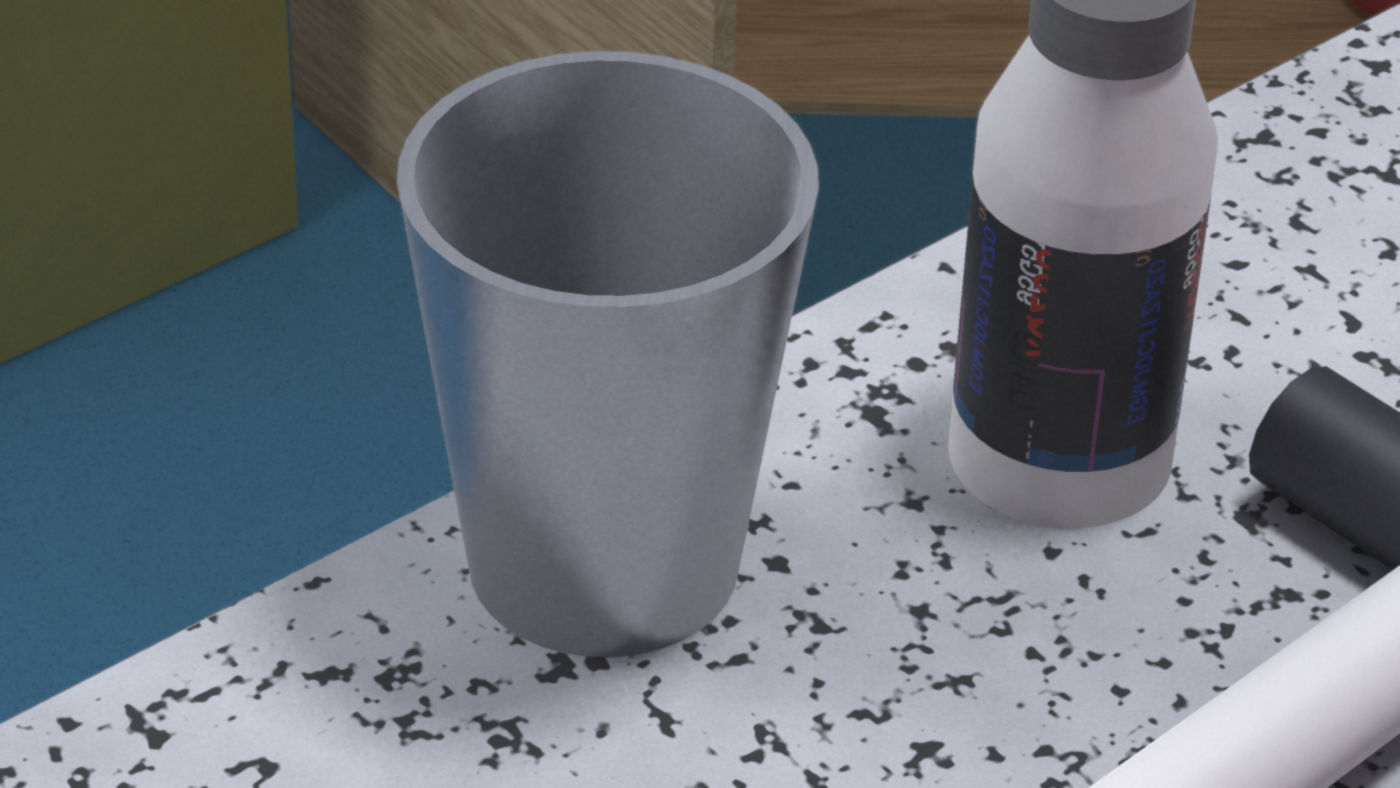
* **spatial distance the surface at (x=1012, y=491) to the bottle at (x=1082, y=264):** 61mm
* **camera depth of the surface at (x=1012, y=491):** 743mm
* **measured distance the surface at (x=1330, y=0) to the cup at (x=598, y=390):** 1852mm
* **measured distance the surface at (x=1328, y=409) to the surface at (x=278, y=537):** 1355mm
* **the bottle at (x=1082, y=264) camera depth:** 702mm
